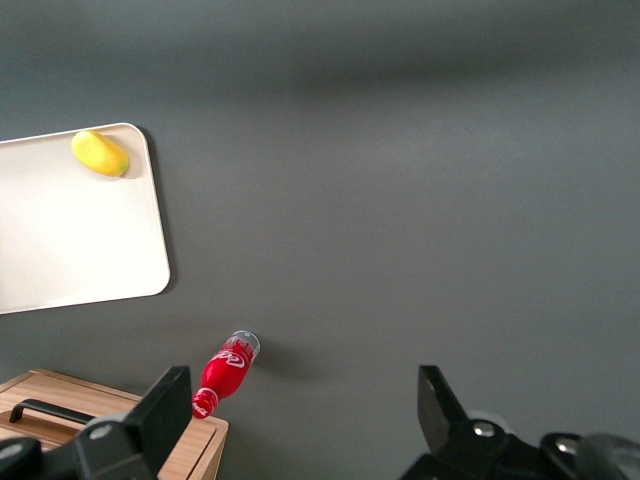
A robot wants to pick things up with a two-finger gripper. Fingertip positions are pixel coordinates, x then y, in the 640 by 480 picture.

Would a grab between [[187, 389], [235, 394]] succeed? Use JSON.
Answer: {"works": true}

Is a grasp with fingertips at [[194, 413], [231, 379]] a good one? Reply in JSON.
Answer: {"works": true}

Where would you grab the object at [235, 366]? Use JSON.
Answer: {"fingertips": [[191, 373], [228, 416]]}

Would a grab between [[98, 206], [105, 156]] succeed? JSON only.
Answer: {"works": false, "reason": "finger_hits_object"}

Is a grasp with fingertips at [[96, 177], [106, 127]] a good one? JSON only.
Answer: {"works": true}

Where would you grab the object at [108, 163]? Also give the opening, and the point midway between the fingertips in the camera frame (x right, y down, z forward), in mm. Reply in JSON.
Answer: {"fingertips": [[88, 172], [121, 136]], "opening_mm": 76, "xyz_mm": [-333, -131, 580]}

